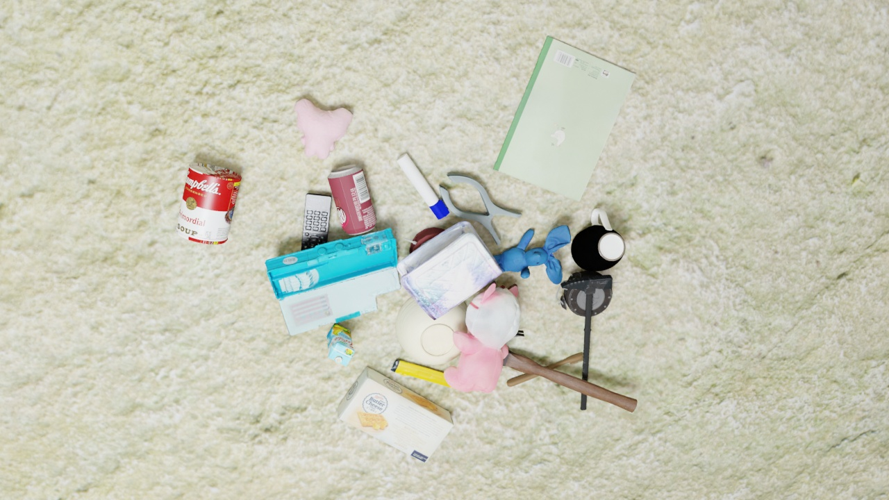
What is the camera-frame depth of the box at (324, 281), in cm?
116.0
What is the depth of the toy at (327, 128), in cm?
108.5
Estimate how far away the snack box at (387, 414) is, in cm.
126.4
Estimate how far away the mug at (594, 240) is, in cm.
118.2
